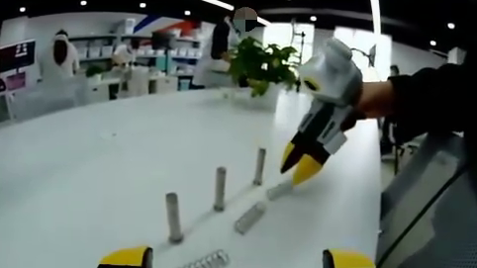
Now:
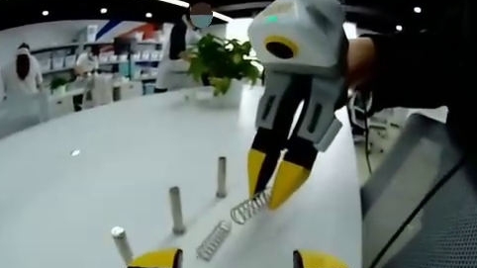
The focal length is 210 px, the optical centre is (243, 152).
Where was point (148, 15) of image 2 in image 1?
[187, 13]
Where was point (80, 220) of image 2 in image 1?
[123, 192]
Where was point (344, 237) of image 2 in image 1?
[363, 231]
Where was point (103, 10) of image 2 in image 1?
[142, 4]
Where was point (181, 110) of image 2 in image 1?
[219, 107]
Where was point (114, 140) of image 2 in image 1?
[155, 128]
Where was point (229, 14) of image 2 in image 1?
[267, 18]
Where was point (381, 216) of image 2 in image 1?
[398, 216]
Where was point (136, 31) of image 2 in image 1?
[174, 27]
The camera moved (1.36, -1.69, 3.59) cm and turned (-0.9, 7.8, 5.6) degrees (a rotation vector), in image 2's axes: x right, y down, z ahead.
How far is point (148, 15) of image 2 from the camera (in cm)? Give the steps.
Match in image 1: (187, 13)
Lens distortion: too large to triangulate
Estimated depth ≈ 376.9 cm
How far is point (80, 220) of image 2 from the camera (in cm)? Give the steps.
Match in image 1: (123, 192)
Lens distortion: too large to triangulate
Estimated depth ≈ 20.4 cm
